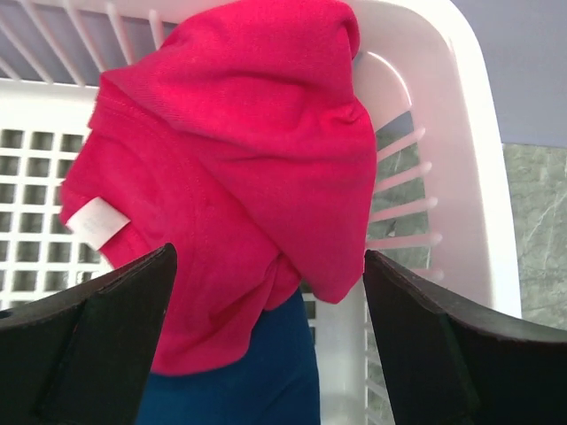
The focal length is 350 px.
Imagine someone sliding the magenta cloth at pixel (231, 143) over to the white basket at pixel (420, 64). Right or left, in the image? Right.
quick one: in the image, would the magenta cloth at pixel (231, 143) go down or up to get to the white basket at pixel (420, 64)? Up.
